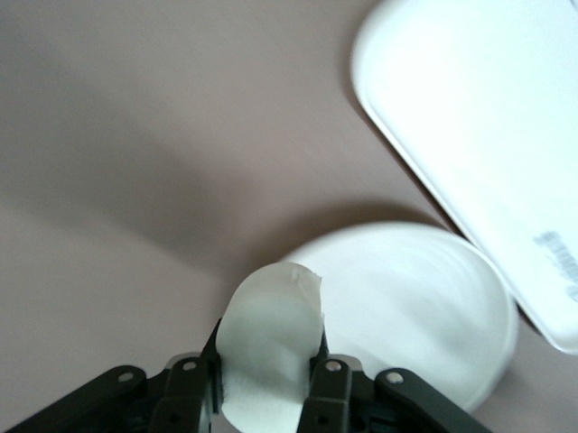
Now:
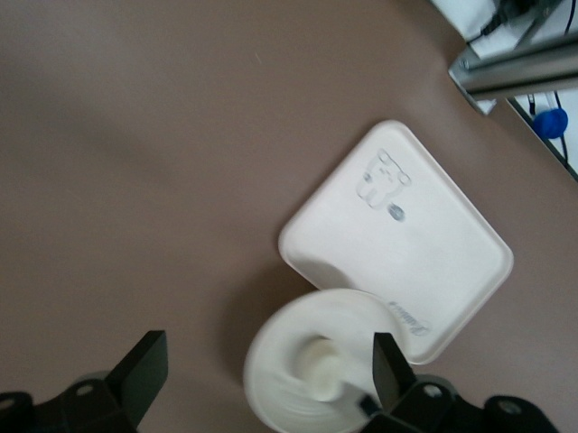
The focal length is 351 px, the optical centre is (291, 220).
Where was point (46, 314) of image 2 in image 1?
out of view
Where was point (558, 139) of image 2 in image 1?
out of view
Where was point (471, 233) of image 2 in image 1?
out of view
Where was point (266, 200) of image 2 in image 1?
out of view
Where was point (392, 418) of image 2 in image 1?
on the gripper
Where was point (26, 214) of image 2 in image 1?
out of view
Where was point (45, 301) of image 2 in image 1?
out of view
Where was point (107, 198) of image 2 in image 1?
out of view
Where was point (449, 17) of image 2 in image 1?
out of view
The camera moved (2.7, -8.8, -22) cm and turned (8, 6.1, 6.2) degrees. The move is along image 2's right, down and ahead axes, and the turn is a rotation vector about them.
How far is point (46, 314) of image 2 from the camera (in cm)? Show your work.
In image 1: out of view, so can't triangulate
Estimated depth ≈ 37.1 cm
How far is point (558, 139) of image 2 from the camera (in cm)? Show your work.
In image 1: out of view, so can't triangulate
Estimated depth ≈ 49.5 cm
